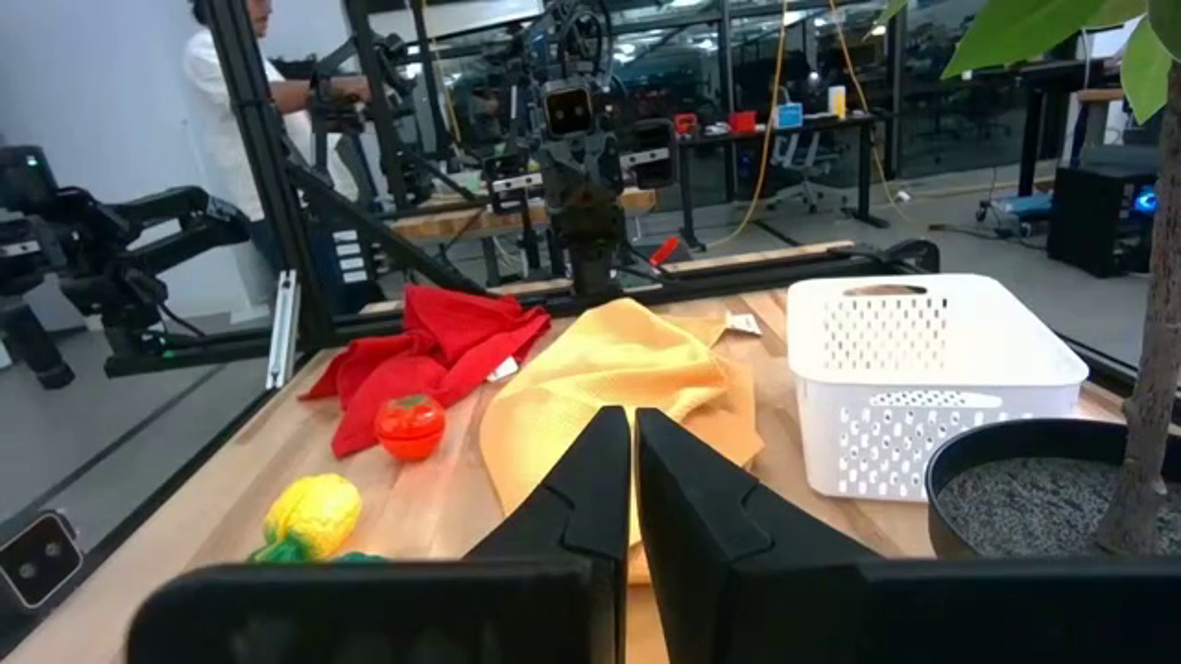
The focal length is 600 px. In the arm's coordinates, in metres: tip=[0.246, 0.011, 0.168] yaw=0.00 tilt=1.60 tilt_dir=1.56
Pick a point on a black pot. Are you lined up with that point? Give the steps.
Black pot: at (1023, 439)
Where the gripper would land if lowered straight down: below the image
Error right in the image ≈ 0.162 m
Error up in the image ≈ 0.124 m
Image right, in the arm's axes = (cos(yaw), sin(yaw)) = (cos(0.00), sin(0.00)) = (1.000, 0.000)
Image up, in the arm's axes = (-sin(yaw), cos(yaw)) = (0.000, 1.000)
Move = error right × image right + error up × image up = 0.162 × (1.000, 0.000) + 0.124 × (0.000, 1.000) = (0.162, 0.124) m
Goal = tip + move = (0.246, 0.011) + (0.162, 0.124) = (0.408, 0.135) m
Distance to move = √(0.162² + 0.124²) = 0.204 m
Lined up (within 0.02 m)? 0.204 ≥ 0.02, so no
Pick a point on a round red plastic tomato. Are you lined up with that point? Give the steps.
Round red plastic tomato: at (412, 415)
Where the gripper would land if lowered straight down: below the image
Error right in the image ≈ -0.164 m
Error up in the image ≈ 0.322 m
Image right, in the arm's axes = (cos(yaw), sin(yaw)) = (cos(0.00), sin(0.00)) = (1.000, 0.000)
Image up, in the arm's axes = (-sin(yaw), cos(yaw)) = (0.000, 1.000)
Move = error right × image right + error up × image up = -0.164 × (1.000, 0.000) + 0.322 × (0.000, 1.000) = (-0.164, 0.322) m
Goal = tip + move = (0.246, 0.011) + (-0.164, 0.322) = (0.082, 0.333) m
Distance to move = √((-0.164)² + 0.322²) = 0.361 m
Lined up (within 0.02 m)? 0.361 ≥ 0.02, so no
